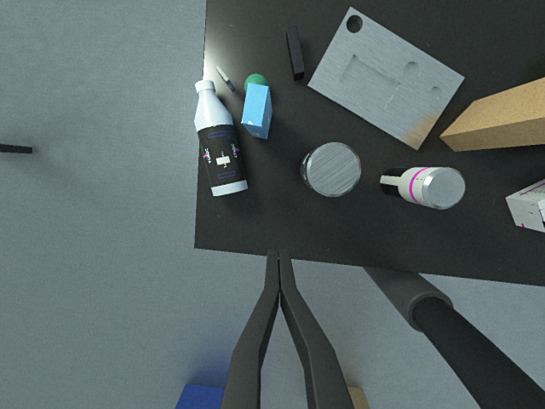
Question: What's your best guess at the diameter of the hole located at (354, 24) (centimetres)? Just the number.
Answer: 2.6

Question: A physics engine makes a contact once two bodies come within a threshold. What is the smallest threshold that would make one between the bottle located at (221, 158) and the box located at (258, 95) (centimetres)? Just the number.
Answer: 2.6

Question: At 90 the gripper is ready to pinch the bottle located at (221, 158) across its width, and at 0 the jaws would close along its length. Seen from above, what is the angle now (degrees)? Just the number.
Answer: 78

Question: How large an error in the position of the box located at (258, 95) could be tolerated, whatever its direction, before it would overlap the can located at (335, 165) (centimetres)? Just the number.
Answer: 7.4

